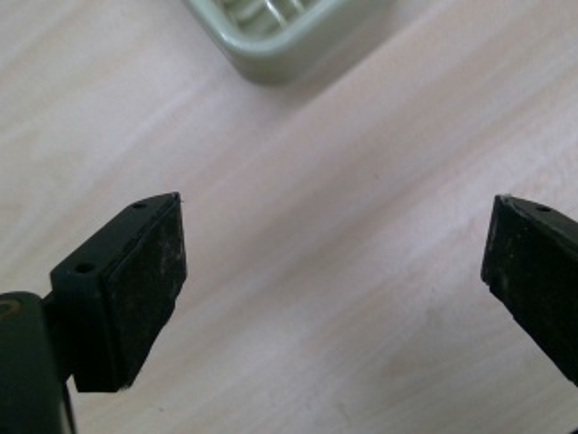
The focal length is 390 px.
The dish at pixel (288,40) is how far from the camera? [m] Roughly is fine. Format: JSON
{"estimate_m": 0.14}
The point at (181,333) is how far from the camera? [m] Roughly is fine. Format: JSON
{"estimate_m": 0.19}
The point at (27,226) is how far from the camera? [m] Roughly is fine. Format: JSON
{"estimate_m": 0.19}
The point at (443,413) is how far from the camera? [m] Roughly is fine. Format: JSON
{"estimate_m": 0.18}
The point at (374,71) is how far from the camera? [m] Roughly is fine. Format: JSON
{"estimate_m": 0.17}
The point at (282,337) is how far from the camera? [m] Roughly is fine. Format: JSON
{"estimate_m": 0.18}
Give the depth of the point at (121,71) relative to the camera. [m] Roughly is fine. Format: JSON
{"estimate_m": 0.18}
Distance of the point at (293,225) from camera < 0.072m? Format: JSON
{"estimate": false}
